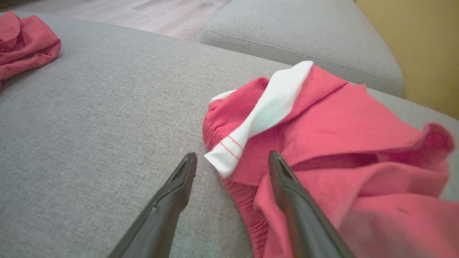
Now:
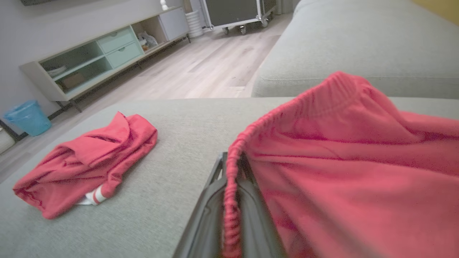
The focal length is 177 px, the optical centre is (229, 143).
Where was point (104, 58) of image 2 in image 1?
out of view
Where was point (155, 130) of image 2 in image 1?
[57, 41]
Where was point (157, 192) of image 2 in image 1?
[45, 104]
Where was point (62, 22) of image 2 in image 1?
out of view
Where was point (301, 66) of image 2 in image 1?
[248, 26]
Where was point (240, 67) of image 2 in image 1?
[195, 21]
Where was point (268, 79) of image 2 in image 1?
[214, 30]
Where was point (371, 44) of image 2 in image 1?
[311, 25]
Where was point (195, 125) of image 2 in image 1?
[114, 48]
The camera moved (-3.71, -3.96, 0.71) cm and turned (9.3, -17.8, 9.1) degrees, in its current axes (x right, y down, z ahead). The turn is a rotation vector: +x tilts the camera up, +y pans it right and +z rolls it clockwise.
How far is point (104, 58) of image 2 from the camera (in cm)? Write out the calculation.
In image 1: out of view, so can't triangulate
Estimated depth ≈ 172.3 cm
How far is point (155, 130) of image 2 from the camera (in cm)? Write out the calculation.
In image 1: (57, 41)
Lens distortion: too large to triangulate
Estimated depth ≈ 27.9 cm
